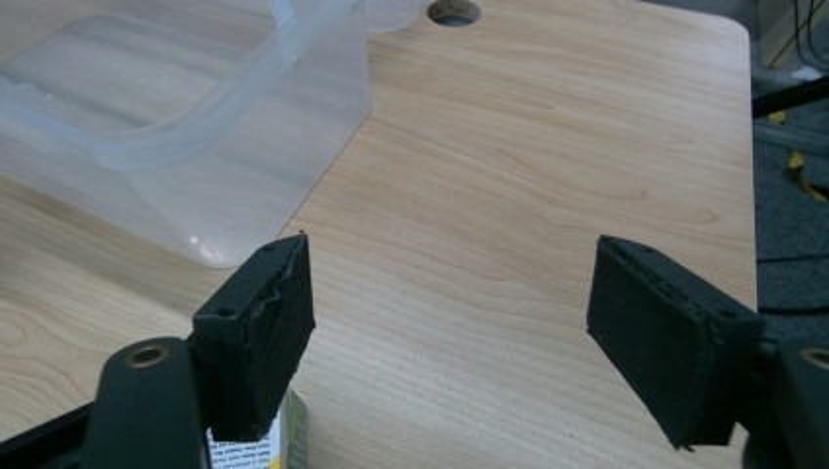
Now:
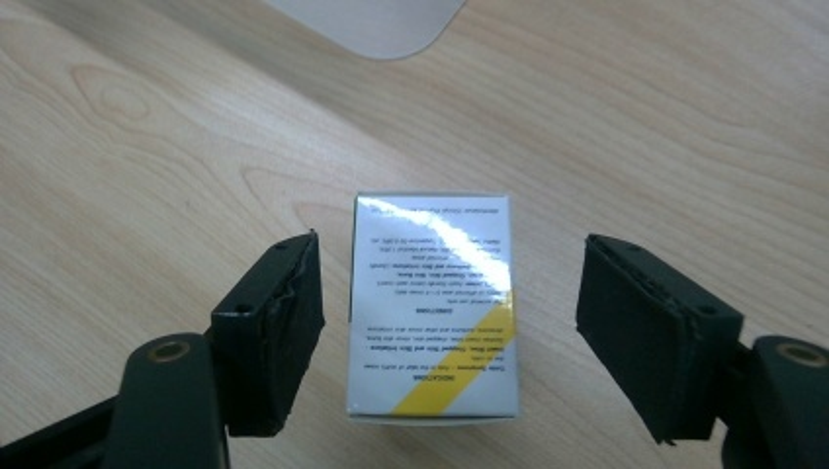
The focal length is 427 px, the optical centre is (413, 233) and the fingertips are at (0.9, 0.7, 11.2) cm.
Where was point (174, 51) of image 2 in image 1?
[56, 283]
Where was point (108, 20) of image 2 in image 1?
[5, 265]
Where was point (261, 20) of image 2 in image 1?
[132, 248]
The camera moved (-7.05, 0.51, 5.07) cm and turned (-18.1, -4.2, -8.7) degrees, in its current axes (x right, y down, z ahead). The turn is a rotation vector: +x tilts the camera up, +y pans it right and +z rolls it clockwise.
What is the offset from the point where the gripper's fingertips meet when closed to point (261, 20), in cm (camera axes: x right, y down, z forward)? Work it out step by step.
Same point in image 1: (132, 248)
Lens distortion: small
Without the rotation = (132, 248) rotated by (18.1, 4.2, 8.7) degrees = (172, 71)
Shift in x = 172 − 261 = -89 px
Pixels from centre = 172 − 413 = -241 px
Depth = (focal length × move right − pixels from centre × move ahead) / shift = (427 × (-7.05) − (-241) × 5.07) / (-89) = (-3010.35 − (-1221.87)) / (-89) = -1788.48 / (-89) = 20.1 cm
Right of the camera ≈ -7.3 cm
Down from the camera ≈ -10.2 cm
From the fingertips = (right, down, depth) − fingertips = (-7.3, -10.2, 20.1) − (0.9, 0.7, 11.2) = (-8.2, -10.9, 8.9) cm
Is that point where the fingertips would close? no
